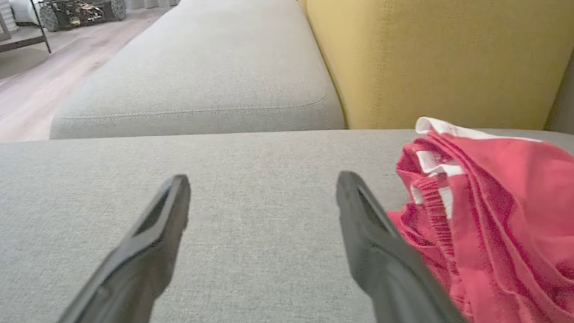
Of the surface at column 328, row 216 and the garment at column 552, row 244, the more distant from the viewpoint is the surface at column 328, row 216.
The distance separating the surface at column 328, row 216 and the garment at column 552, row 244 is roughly 16.4 cm.
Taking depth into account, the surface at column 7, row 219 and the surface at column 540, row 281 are 41.4 cm apart.
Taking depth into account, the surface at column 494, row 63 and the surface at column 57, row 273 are 59.7 cm apart.
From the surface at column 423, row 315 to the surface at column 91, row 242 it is 30.0 cm.
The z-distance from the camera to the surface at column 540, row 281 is 18.3 cm.
